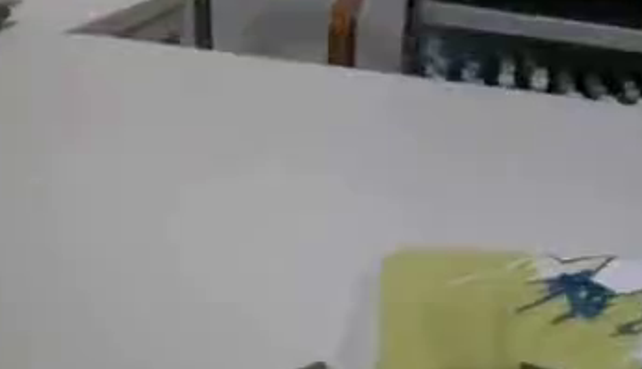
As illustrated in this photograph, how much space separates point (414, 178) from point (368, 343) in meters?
0.160

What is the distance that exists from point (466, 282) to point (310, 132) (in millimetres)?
201

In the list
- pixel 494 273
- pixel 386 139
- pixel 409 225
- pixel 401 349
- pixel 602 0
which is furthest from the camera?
pixel 602 0

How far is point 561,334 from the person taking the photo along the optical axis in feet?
0.792

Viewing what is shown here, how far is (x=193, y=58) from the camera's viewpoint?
22.76 inches

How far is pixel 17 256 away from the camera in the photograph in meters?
0.294

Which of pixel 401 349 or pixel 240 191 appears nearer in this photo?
pixel 401 349

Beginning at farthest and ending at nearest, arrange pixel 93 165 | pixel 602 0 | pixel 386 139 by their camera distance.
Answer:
pixel 602 0, pixel 386 139, pixel 93 165

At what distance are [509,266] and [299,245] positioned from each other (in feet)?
0.344

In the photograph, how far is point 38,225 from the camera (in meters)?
0.317

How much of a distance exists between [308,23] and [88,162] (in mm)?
1591

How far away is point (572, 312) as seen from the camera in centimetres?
25.4

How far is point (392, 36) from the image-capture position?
1.828m

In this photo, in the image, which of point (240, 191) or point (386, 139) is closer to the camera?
point (240, 191)

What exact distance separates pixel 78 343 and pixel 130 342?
1.9 centimetres

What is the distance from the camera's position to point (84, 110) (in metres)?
0.456

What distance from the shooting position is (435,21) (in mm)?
1239

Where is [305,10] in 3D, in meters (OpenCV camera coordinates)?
(-0.039, -0.516, 1.887)

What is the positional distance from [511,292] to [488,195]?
0.366ft

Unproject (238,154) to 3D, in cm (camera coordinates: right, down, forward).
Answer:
(-5.1, -1.8, 40.3)

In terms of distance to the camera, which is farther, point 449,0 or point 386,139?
point 449,0

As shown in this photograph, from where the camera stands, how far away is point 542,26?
1191mm

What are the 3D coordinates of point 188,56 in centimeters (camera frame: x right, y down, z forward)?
(-11.7, -11.5, 58.3)
